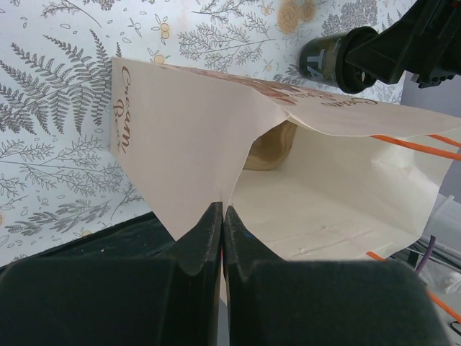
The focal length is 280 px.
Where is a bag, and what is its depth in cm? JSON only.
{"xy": [349, 194], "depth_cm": 30.3}
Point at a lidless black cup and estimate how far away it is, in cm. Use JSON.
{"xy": [324, 65], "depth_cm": 39.4}
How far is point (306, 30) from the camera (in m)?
0.44
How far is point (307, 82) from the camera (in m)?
0.48
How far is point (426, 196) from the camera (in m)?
0.26
